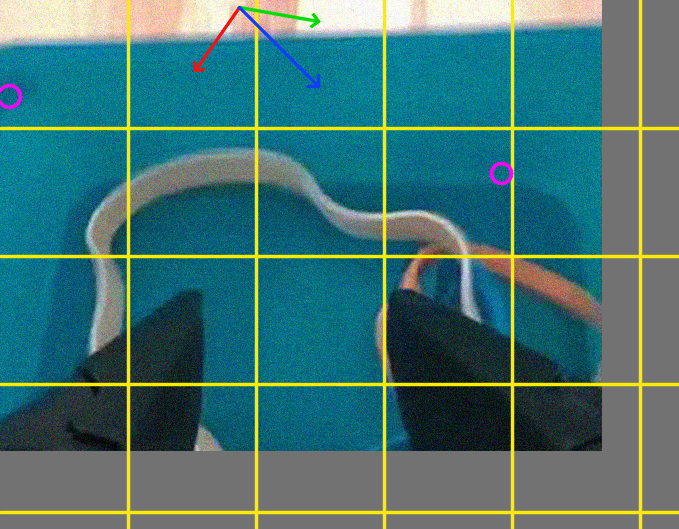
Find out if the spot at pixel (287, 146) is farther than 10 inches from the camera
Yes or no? no
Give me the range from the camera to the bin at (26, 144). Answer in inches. ~7.2 inches
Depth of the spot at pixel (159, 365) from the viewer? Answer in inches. ~2.9 inches
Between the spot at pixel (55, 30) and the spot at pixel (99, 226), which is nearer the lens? the spot at pixel (99, 226)
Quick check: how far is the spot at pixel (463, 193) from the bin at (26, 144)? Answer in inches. ~5.3 inches
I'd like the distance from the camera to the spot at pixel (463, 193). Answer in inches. ~8.1 inches
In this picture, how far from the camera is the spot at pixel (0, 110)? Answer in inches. ~6.7 inches
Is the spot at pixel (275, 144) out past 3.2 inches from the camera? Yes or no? yes
